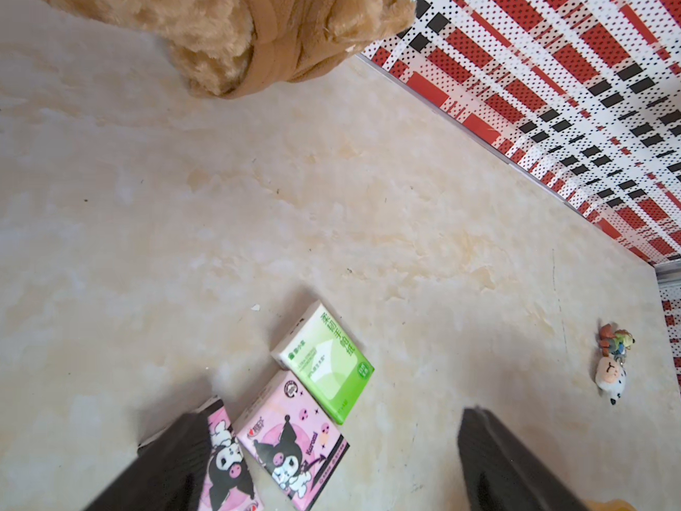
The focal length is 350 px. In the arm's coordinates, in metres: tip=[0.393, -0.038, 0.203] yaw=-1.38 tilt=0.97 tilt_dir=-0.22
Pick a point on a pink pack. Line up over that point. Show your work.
Pink pack: pixel (288, 434)
Spot straight below the gripper: (195, 402)
Error right in the picture: about 0.061 m
Error up in the picture: about -0.020 m
Picture right, in the arm's axes = (cos(yaw), sin(yaw)) = (cos(-1.38), sin(-1.38)) = (0.190, -0.982)
Picture up, in the arm's axes = (-sin(yaw), cos(yaw)) = (0.982, 0.190)
Move = error right * picture right + error up * picture up = 0.061 * (0.190, -0.982) + (-0.020) * (0.982, 0.190) = (-0.008, -0.064) m
New position = tip + move = (0.393, -0.038) + (-0.008, -0.064) = (0.385, -0.102) m
Length of the move = sqrt((-0.008)^2 + (-0.064)^2) = 0.064 m
Lined up already (within 0.02 m)? 0.064 >= 0.02, so no
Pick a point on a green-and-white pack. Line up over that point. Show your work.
Green-and-white pack: pixel (316, 349)
Spot straight below the gripper: (195, 402)
Error right in the picture: about 0.081 m
Error up in the picture: about 0.034 m
Picture right, in the arm's axes = (cos(yaw), sin(yaw)) = (cos(-1.38), sin(-1.38)) = (0.190, -0.982)
Picture up, in the arm's axes = (-sin(yaw), cos(yaw)) = (0.982, 0.190)
Move = error right * picture right + error up * picture up = 0.081 * (0.190, -0.982) + 0.034 * (0.982, 0.190) = (0.049, -0.073) m
New position = tip + move = (0.393, -0.038) + (0.049, -0.073) = (0.442, -0.111) m
Length of the move = sqrt(0.049^2 + (-0.073)^2) = 0.088 m
Lined up already (within 0.02 m)? 0.088 >= 0.02, so no
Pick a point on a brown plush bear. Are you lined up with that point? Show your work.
Brown plush bear: pixel (261, 16)
Spot straight below the gripper: (195, 402)
Error right in the picture: about -0.009 m (measured in the arm's xy plane; from this camera angle, the point appears right of the landing spot)
Error up in the picture: about 0.235 m
Picture right, in the arm's axes = (cos(yaw), sin(yaw)) = (cos(-1.38), sin(-1.38)) = (0.190, -0.982)
Picture up, in the arm's axes = (-sin(yaw), cos(yaw)) = (0.982, 0.190)
Move = error right * picture right + error up * picture up = -0.009 * (0.190, -0.982) + 0.235 * (0.982, 0.190) = (0.229, 0.053) m
New position = tip + move = (0.393, -0.038) + (0.229, 0.053) = (0.622, 0.015) m
Length of the move = sqrt(0.229^2 + 0.053^2) = 0.235 m
Lined up (within 0.02 m)? 0.235 >= 0.02, so no
